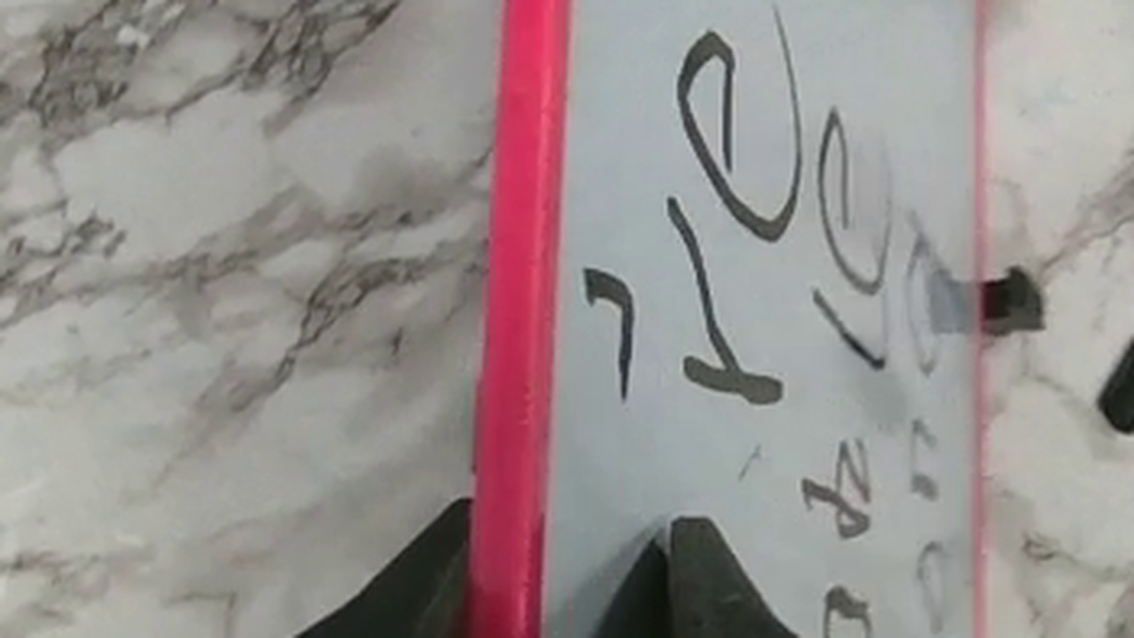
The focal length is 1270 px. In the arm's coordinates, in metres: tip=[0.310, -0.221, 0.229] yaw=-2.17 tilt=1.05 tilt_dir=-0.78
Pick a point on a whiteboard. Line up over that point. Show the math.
Whiteboard: at (772, 56)
Where the gripper would land: (573, 547)
Offset right in the picture: about 0.037 m
Offset up in the picture: about 0.074 m
Picture right, in the arm's axes = (cos(yaw), sin(yaw)) = (cos(-2.17), sin(-2.17)) = (-0.564, -0.826)
Picture up, in the arm's axes = (-sin(yaw), cos(yaw)) = (0.826, -0.564)
Move = offset right * picture right + offset up * picture up = 0.037 * (-0.564, -0.826) + 0.074 * (0.826, -0.564) = (0.040, -0.072) m
New position = tip + move = (0.310, -0.221) + (0.040, -0.072) = (0.350, -0.293) m
Distance to move = sqrt(0.040^2 + (-0.072)^2) = 0.082 m
Lined up to begin with (within 0.02 m)? 0.082 >= 0.02, so no
